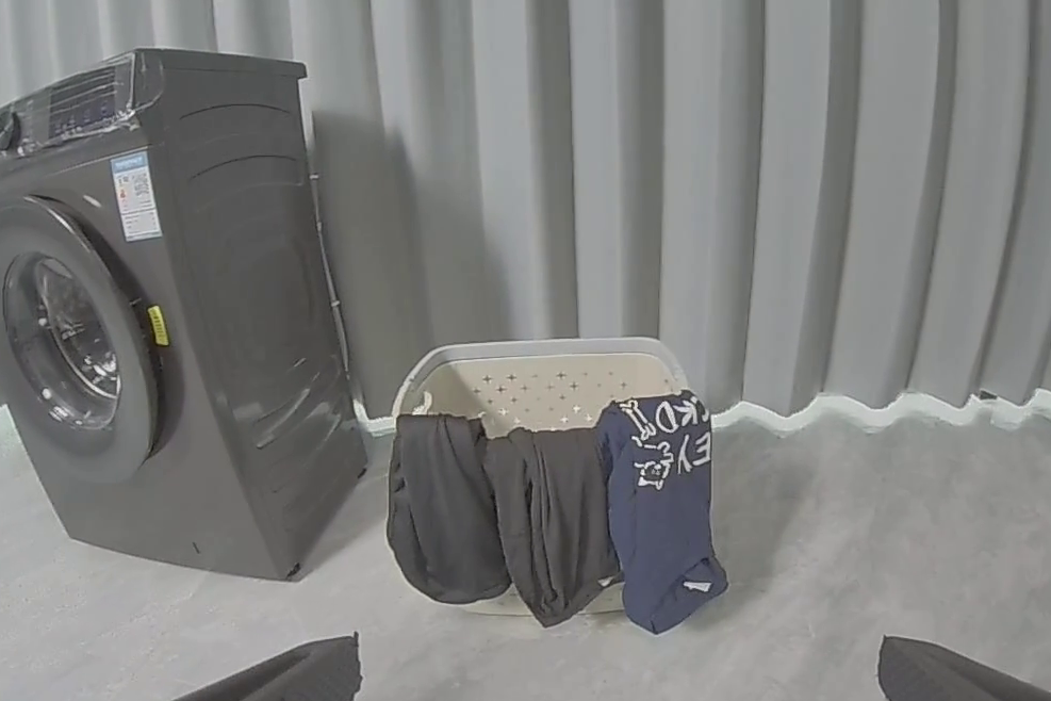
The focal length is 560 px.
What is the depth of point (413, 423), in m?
0.635
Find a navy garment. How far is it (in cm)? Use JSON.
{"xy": [658, 437], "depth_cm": 62.3}
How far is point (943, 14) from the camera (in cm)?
90.6
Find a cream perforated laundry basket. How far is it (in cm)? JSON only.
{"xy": [553, 380], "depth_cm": 89.4}
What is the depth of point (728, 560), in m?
0.893
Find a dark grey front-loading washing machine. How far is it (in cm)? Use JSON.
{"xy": [127, 222], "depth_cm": 57.1}
